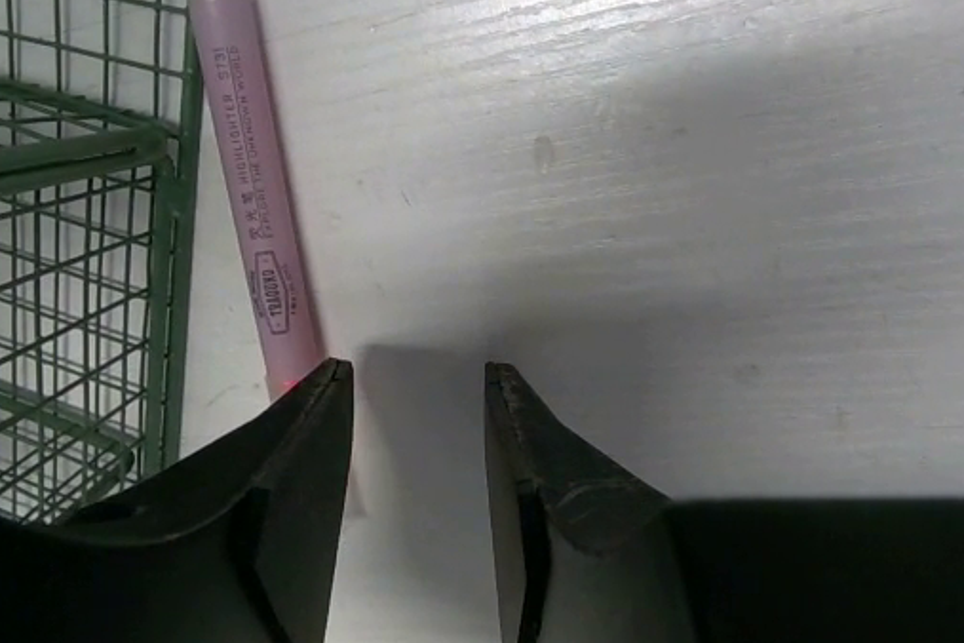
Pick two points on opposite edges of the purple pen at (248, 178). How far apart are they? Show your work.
True size ≈ 1.1 cm
Opposite edges: (227, 183), (283, 172)
Size in the image = √((283 - 227)² + (183 - 172)²) = 57 px
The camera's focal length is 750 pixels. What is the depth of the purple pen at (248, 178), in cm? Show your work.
Distance from the camera = focal length · true size / size in the image = 750 · 1.1 / 57 = 14.5 cm
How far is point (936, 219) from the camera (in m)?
0.120
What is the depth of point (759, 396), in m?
0.137
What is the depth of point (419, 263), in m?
0.149
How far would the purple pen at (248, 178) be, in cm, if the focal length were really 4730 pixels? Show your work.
Distance from the camera = focal length · true size / size in the image = 4730 · 1.1 / 57 = 91.3 cm
